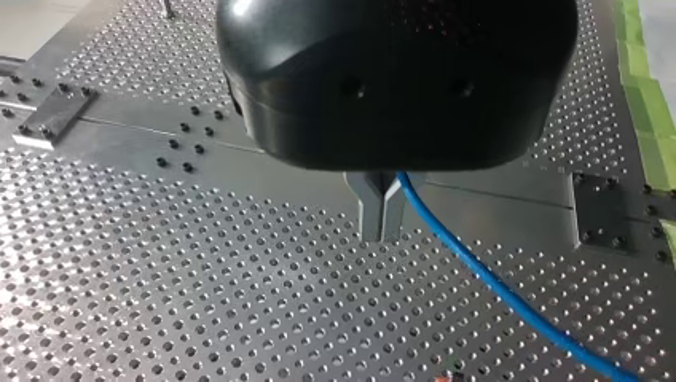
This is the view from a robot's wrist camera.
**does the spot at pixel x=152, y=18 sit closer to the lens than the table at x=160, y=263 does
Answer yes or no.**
No

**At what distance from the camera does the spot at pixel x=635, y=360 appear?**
It's about 41.3 centimetres away.

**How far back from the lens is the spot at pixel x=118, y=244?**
About 46.8 centimetres.

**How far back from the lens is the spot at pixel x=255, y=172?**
I'd estimate 53.5 centimetres.

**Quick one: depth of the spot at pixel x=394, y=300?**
Roughly 44.1 centimetres from the viewpoint.

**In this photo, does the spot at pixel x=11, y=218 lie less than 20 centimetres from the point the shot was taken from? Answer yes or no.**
No

